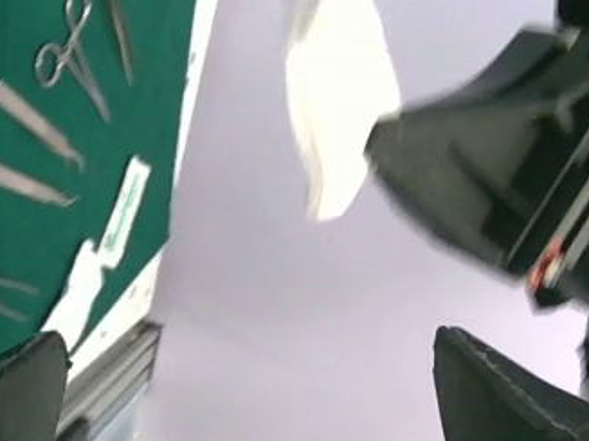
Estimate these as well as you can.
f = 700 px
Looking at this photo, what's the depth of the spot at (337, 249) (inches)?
Roughly 30.9in.

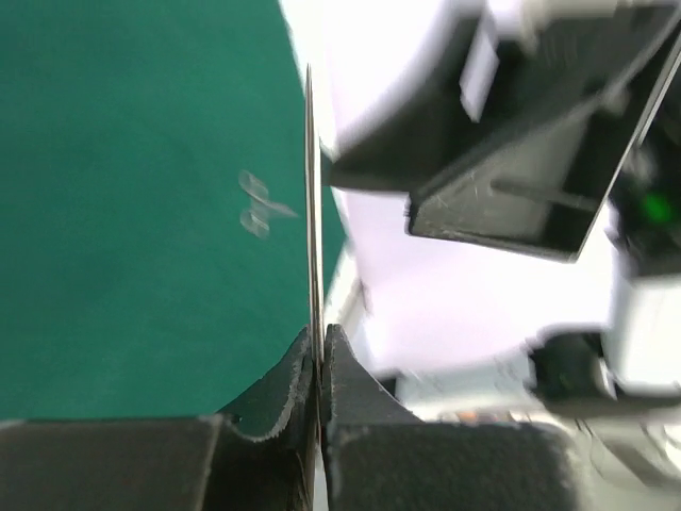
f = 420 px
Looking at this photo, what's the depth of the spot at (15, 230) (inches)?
Roughly 8.7in.

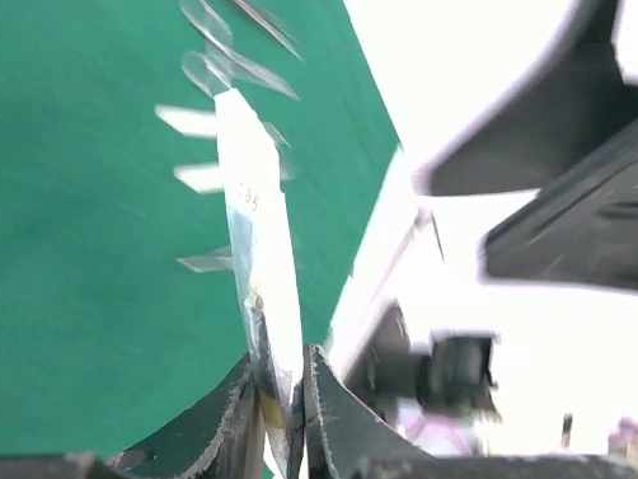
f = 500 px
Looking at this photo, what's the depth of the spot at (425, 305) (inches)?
Roughly 28.7in.

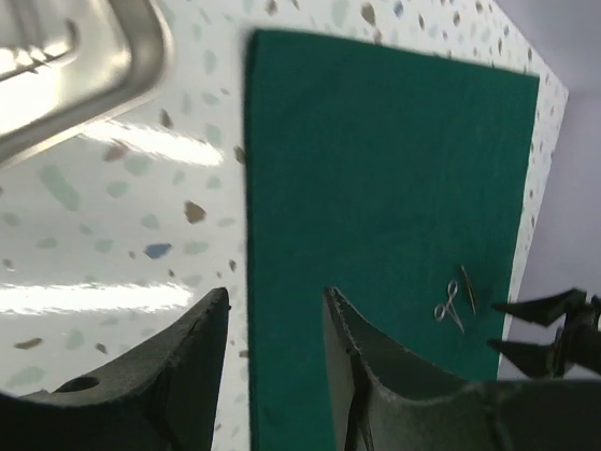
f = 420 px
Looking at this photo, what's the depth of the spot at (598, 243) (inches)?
Roughly 30.6in.

